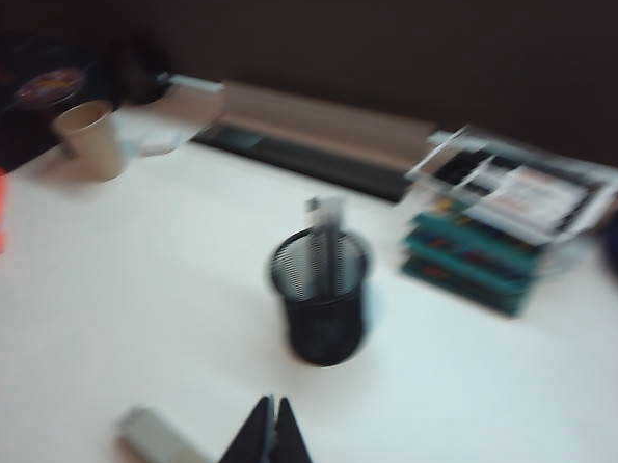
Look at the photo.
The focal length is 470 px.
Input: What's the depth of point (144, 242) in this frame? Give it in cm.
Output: 59.9
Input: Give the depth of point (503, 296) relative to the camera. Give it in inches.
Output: 18.2
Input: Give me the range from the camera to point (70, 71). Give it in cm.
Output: 71.7
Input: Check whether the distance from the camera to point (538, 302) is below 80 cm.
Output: Yes.
